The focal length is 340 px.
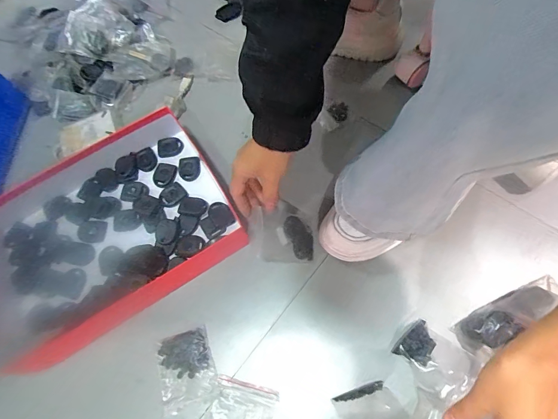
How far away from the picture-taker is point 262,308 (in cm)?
44.2

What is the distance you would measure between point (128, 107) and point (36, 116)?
163 millimetres

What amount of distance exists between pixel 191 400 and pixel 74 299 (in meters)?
0.20

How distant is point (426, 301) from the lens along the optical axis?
1.402 ft

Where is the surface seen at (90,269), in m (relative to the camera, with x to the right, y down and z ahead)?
(-0.258, 0.081, 0.471)

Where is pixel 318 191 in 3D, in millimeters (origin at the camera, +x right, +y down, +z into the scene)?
(59, -26, 501)

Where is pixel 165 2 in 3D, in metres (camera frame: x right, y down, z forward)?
(-0.217, -0.398, 0.658)

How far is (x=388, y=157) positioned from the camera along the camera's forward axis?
12.60 inches

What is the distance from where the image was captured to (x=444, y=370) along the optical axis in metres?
0.39

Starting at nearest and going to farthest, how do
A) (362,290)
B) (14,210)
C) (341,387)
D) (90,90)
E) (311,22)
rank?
(311,22)
(341,387)
(362,290)
(14,210)
(90,90)

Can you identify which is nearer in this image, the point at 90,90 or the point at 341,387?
the point at 341,387

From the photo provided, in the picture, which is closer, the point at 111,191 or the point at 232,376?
the point at 232,376

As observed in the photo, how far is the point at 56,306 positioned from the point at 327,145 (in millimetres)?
435

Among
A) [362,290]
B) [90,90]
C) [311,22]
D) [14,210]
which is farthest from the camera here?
[90,90]

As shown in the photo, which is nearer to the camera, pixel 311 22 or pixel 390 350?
pixel 311 22

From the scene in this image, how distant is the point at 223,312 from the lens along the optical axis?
1.449 ft

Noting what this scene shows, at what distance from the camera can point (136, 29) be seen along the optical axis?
60.1 centimetres

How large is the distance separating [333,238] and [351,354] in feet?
0.47

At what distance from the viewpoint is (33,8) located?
0.64 metres

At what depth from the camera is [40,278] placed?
462mm

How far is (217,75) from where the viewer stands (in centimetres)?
58.5

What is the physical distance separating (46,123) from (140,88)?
0.18m

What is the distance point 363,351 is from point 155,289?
10.51 inches
